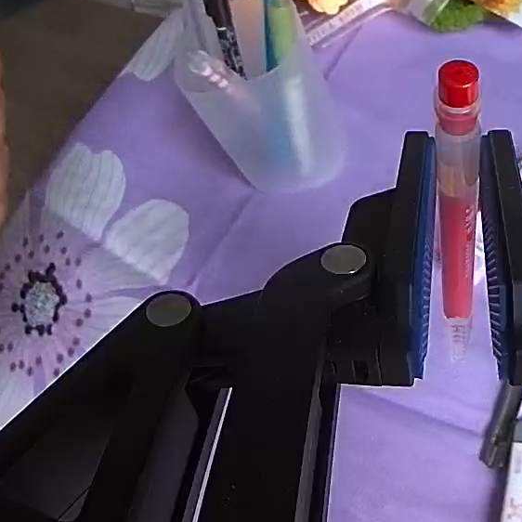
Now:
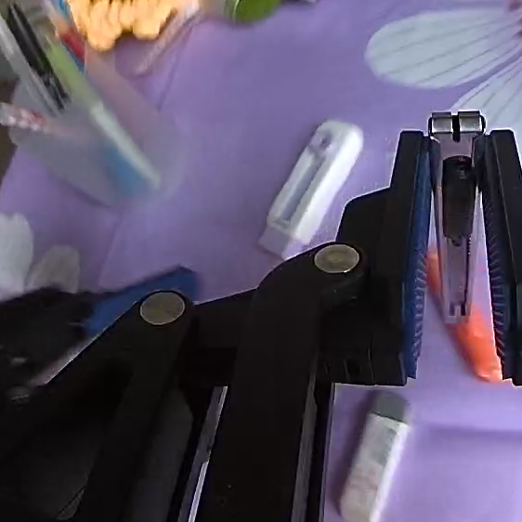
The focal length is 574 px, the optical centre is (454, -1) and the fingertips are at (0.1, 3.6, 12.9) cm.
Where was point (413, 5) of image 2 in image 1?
out of view
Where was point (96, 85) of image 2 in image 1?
[300, 56]
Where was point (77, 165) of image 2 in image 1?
[235, 127]
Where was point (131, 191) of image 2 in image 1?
[277, 168]
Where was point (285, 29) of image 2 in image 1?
[480, 48]
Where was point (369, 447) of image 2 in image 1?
[520, 473]
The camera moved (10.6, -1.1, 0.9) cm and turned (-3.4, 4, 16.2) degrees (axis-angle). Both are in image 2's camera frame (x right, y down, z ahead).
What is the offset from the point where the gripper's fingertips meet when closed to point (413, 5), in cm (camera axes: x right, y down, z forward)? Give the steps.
In image 1: out of view, so can't triangulate
Depth by eye ≈ 34.6 cm
Right of the camera = (x - centre x) × depth / focal length = (413 - 454) × 34.6 / 574 = -2.5 cm
Down from the camera = (y - centre y) × depth / focal length = (5 - (-1)) × 34.6 / 574 = 0.4 cm
From the fingertips = (right, down, depth) - fingertips = (-2.5, 0.4, 34.6) - (0.1, 3.6, 12.9) = (-2.6, -3.2, 21.7) cm
If I closed now, would that point be between the fingertips? no
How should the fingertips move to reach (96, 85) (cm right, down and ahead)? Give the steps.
In image 1: (300, 56)
Lens distortion: too large to triangulate
Depth by eye ≈ 26.1 cm
Right of the camera ≈ -19.2 cm
Down from the camera ≈ 4.6 cm
From the fingertips = (right, down, depth) - fingertips = (-19.2, 4.6, 26.1) - (0.1, 3.6, 12.9) = (-19.3, 1.0, 13.2) cm
If I closed now, would that point be between the fingertips? no
